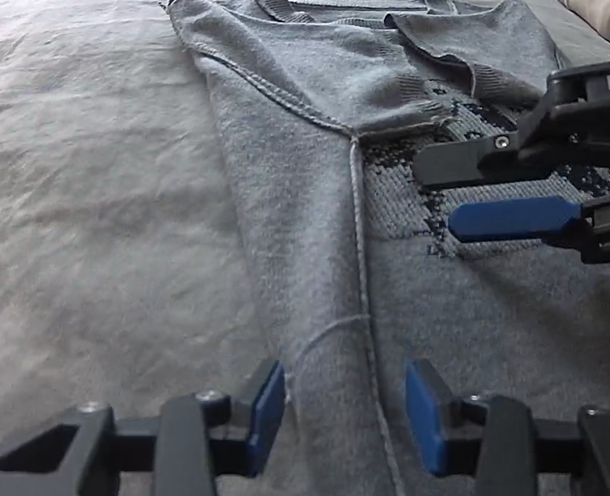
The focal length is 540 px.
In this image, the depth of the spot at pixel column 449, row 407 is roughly 3.9 in.
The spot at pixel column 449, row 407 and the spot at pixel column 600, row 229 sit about 5.7 in from each other.
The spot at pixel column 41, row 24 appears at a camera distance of 15.6 in.
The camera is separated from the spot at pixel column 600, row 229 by 7.9 in.
